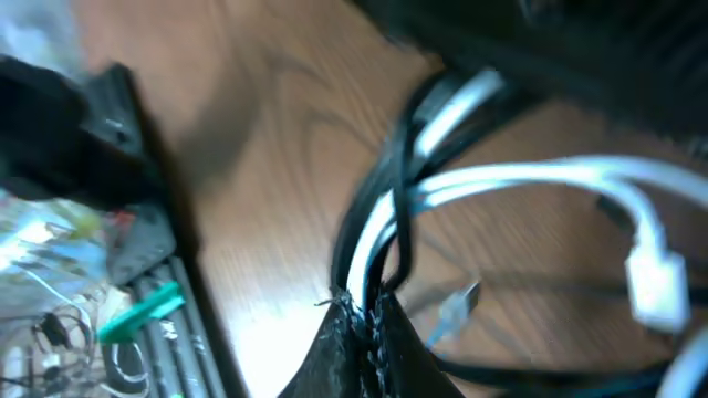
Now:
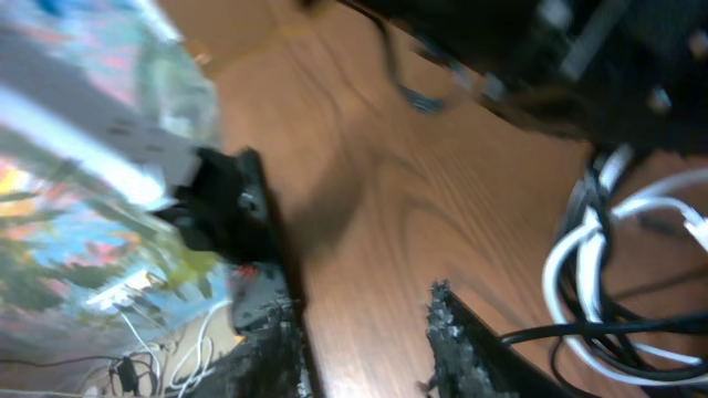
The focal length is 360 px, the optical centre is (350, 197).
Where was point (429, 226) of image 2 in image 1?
[336, 142]
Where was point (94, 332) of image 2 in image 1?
[1, 294]
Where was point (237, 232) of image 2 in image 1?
[92, 171]
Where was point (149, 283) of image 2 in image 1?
[52, 235]
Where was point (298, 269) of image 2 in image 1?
[188, 207]
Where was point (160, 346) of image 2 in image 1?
[87, 297]
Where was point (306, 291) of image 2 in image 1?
[199, 232]
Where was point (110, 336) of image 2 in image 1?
[20, 296]
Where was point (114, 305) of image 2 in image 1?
[13, 264]
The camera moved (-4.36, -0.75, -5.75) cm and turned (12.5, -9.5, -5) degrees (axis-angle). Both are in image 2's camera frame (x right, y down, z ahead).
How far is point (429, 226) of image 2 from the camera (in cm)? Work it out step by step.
Match in image 1: (336, 142)
Lens distortion: small
Without the rotation = (336, 142) rotated by (-12.5, 9.5, 5) degrees = (397, 223)
Parallax in x = 397 - 429 = -32 px
Pixels from centre = 397 - 350 = 47 px
Depth = (focal length * move right - pixels from centre * move ahead) / parallax = (360 * (-4.36) - 47 * (-5.75)) / (-32) = (-1569.6 - (-270.25)) / (-32) = -1299.35 / (-32) = 40.6 cm
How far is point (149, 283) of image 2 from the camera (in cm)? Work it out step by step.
Match in image 1: (52, 235)
Lens distortion: small
Without the rotation = (52, 235) rotated by (-12.5, 9.5, 5) degrees = (127, 286)
Parallax in x = 127 - 149 = -22 px
Pixels from centre = 127 - 350 = -223 px
Depth = (focal length * move right - pixels from centre * move ahead) / parallax = (360 * (-4.36) - (-223) * (-5.75)) / (-22) = (-1569.6 - 1282.25) / (-22) = -2851.85 / (-22) = 129.6 cm
